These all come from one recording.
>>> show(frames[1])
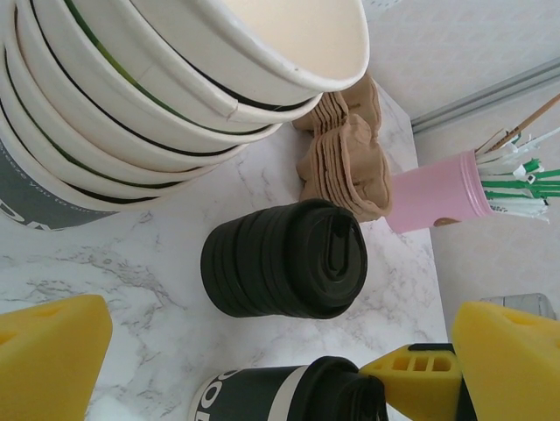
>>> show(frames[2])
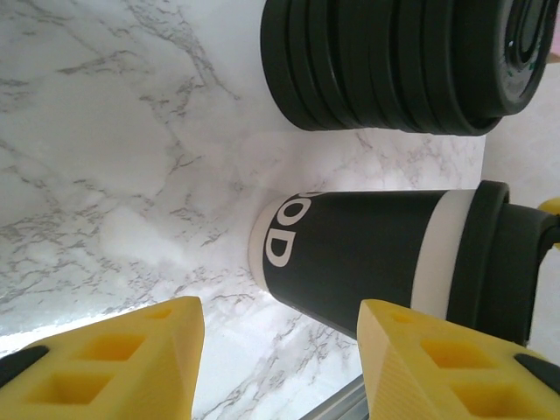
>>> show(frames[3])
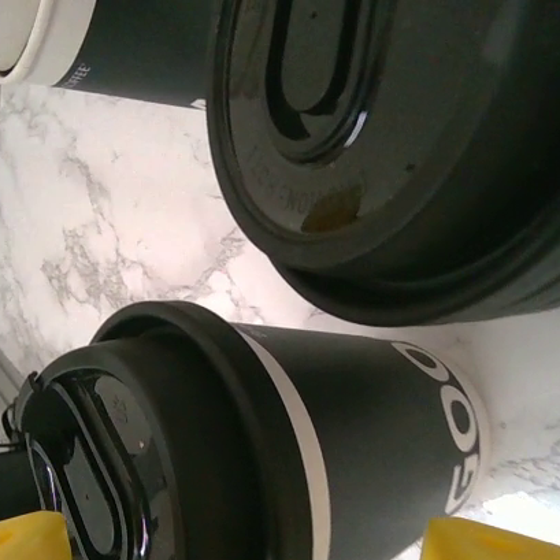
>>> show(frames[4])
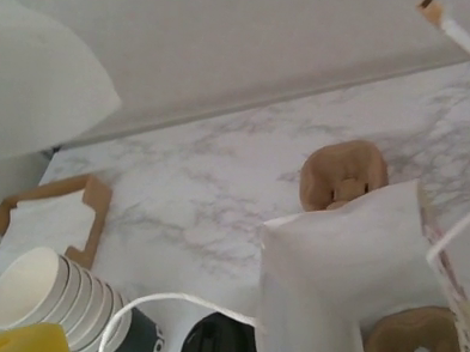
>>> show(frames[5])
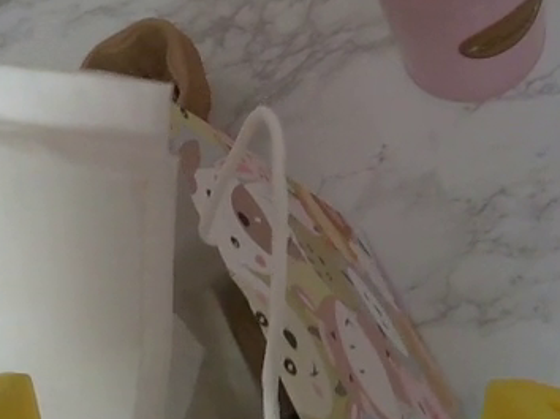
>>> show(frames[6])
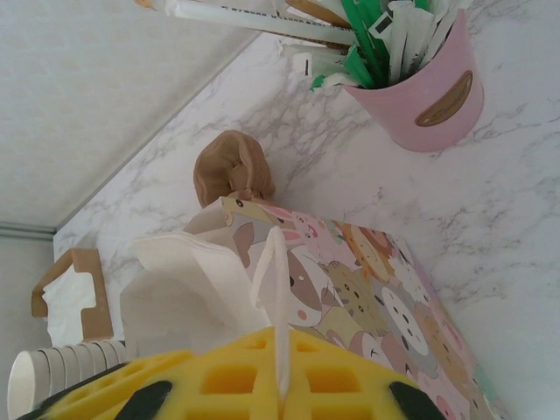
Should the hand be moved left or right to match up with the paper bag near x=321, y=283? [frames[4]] I'd say right.
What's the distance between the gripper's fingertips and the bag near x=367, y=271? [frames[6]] 16.2 centimeters from the fingertips.
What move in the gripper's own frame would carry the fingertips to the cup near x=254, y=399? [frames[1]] That's 1.7 centimeters to the left, 13.2 centimeters down and 5.6 centimeters forward.
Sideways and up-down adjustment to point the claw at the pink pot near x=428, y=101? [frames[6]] That's 11.9 centimeters to the right and 3.8 centimeters up.
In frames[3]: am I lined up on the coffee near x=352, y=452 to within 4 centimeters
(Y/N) Y
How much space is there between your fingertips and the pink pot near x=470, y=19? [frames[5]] Around 31.4 centimeters to the pink pot near x=470, y=19.
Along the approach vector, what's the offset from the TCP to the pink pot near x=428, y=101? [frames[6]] Looks like 22.3 centimeters.
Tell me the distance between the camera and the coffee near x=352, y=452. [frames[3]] Around 11.3 centimeters.
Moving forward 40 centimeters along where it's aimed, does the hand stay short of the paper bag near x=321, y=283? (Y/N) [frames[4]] N
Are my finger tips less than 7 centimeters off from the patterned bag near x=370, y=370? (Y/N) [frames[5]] N
